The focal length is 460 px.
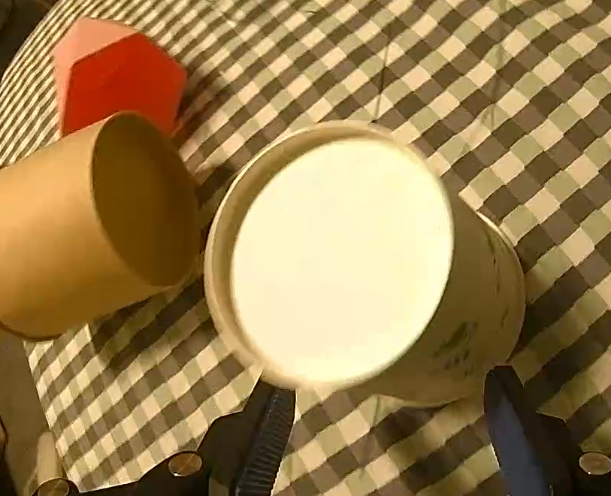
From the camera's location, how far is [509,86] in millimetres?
157

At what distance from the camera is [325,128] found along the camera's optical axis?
9.4 cm

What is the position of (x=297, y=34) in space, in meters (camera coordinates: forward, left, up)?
(0.210, 0.007, 0.104)

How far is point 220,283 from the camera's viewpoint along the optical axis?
98 millimetres

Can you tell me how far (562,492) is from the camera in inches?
2.48

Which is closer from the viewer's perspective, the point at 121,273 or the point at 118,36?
the point at 121,273

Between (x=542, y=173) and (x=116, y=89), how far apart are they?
0.18 meters

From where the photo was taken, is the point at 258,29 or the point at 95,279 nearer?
the point at 95,279

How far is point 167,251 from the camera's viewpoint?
17.9cm

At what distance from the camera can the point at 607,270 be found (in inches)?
5.02

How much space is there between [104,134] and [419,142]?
0.12 metres

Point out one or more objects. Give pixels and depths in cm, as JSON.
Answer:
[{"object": "checked tablecloth", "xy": [592, 106], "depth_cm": 14.0}, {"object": "brown paper cup", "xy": [74, 226], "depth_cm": 14.5}, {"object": "red hexagonal box", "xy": [119, 83], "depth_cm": 19.1}]

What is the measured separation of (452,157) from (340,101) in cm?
5.6

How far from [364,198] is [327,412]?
0.10 meters

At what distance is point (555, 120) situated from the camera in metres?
0.15

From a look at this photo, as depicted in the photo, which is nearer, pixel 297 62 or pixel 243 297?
pixel 243 297

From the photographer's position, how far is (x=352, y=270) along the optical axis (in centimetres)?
8.4

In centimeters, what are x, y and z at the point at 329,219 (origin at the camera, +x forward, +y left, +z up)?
(9.0, -0.5, 0.5)
